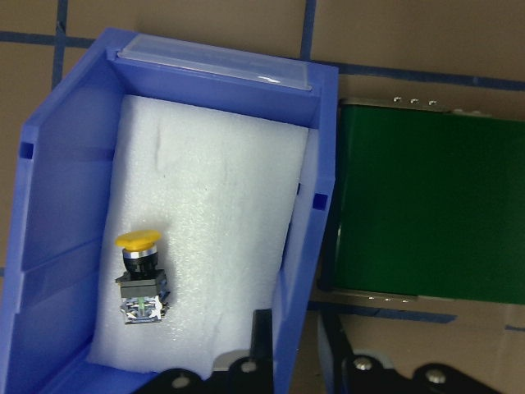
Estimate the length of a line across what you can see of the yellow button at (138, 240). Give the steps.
Physical span ≈ 3.5 cm
Opposite edges: (117, 244), (160, 237)
Span in pixels = √((160 - 117)² + (244 - 237)²) = 44 px
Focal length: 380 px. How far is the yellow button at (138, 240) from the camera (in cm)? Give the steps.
Depth = focal length · physical span / span in pixels = 380 · 3.5 / 44 = 30.2 cm
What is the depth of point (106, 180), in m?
0.346
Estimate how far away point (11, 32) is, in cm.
37.1
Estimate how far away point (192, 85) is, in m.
0.320
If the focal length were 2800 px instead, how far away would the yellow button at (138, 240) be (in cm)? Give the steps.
Depth = focal length · physical span / span in pixels = 2800 · 3.5 / 44 = 222.7 cm
